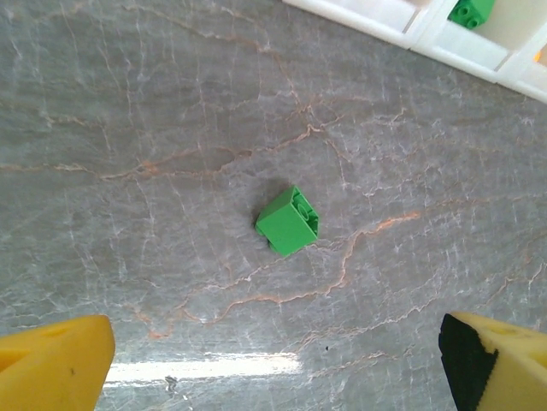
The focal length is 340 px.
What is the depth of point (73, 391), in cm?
8.0
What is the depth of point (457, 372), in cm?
8.3
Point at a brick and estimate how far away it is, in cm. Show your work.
Location: (289, 221)
Endpoints: (272, 201), (304, 246)
Apparent size = sqrt((304 - 272)^2 + (246 - 201)^2) = 55 px
True size: about 3.7 cm
Depth = focal length * true size / apparent size = 340 * 3.7 / 55 = 22.9 cm
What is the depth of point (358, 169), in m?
0.280
